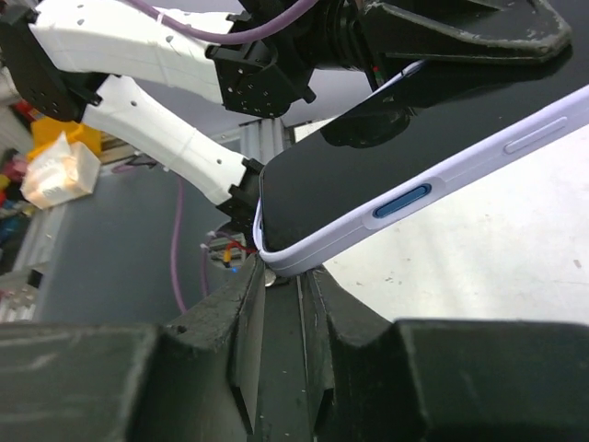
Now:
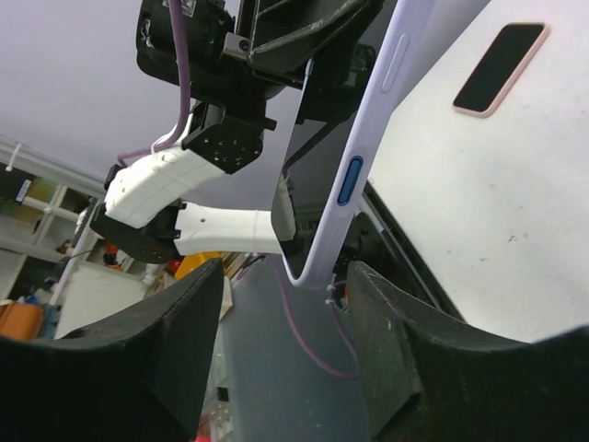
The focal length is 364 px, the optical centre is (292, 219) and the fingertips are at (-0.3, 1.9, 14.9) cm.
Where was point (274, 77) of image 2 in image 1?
[363, 48]
